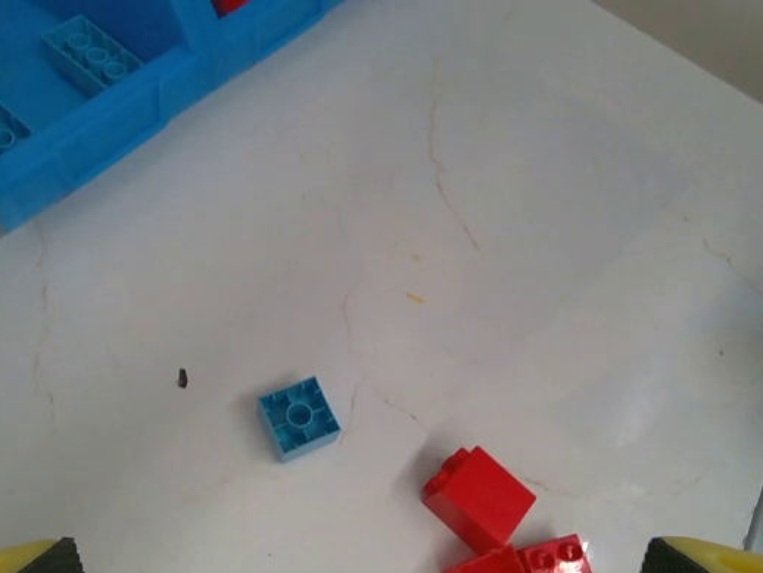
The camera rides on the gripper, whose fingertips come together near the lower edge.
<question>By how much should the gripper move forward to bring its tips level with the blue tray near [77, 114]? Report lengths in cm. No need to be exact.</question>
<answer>25 cm</answer>
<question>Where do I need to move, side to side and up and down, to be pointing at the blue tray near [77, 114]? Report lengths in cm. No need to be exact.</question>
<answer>left by 14 cm, then up by 5 cm</answer>
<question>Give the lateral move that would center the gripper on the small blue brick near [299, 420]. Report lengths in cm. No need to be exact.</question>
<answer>left by 3 cm</answer>
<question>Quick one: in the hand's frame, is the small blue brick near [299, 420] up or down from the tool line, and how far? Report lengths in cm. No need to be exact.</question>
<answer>down by 9 cm</answer>
